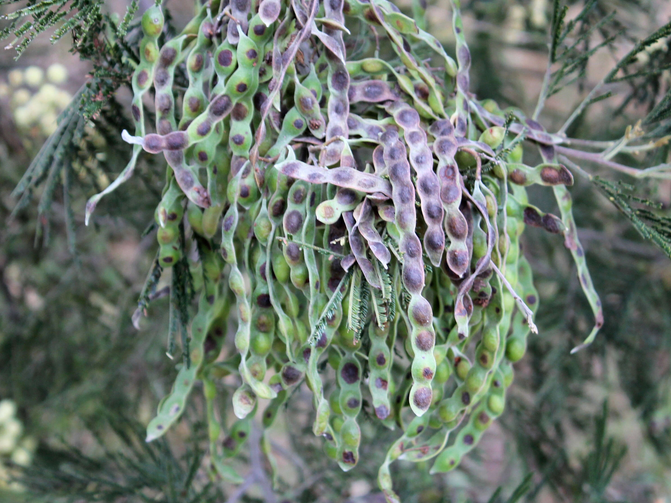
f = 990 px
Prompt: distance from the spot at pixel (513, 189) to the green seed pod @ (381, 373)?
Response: Close to 2.4 in.

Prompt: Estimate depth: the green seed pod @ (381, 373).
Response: Its depth is about 10.2 in.

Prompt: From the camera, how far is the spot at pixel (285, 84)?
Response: Around 10.4 in.

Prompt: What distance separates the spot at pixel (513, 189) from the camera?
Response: That's 10.7 in.

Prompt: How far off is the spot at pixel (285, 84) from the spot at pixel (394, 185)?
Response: Around 1.7 in, point to point.

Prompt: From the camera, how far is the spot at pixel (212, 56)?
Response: It's roughly 10.5 in from the lens.

